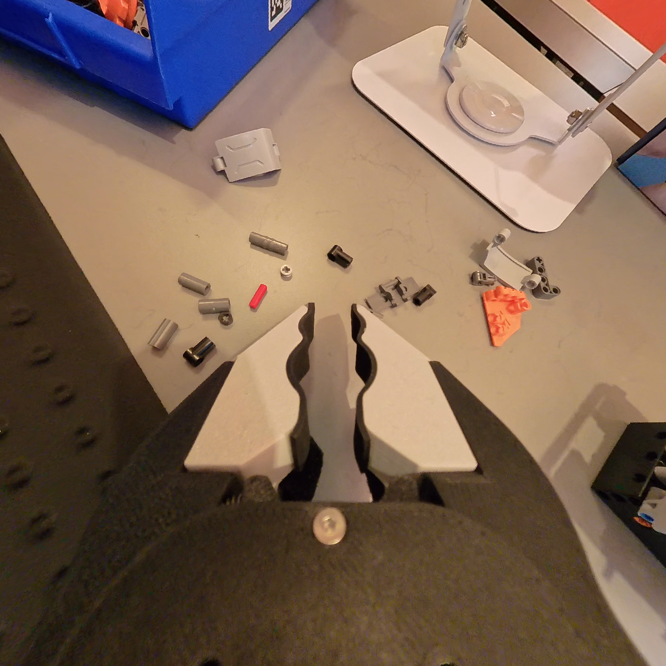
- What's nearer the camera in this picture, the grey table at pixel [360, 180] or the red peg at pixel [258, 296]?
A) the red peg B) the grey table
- A) the red peg
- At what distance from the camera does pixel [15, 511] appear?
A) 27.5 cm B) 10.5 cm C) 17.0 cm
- B) 10.5 cm
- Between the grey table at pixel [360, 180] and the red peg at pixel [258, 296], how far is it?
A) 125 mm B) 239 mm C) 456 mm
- A) 125 mm
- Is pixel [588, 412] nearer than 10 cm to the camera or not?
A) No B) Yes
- A) No
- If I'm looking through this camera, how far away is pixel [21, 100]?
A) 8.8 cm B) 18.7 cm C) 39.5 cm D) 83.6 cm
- B) 18.7 cm
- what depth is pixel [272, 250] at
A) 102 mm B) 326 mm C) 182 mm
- C) 182 mm
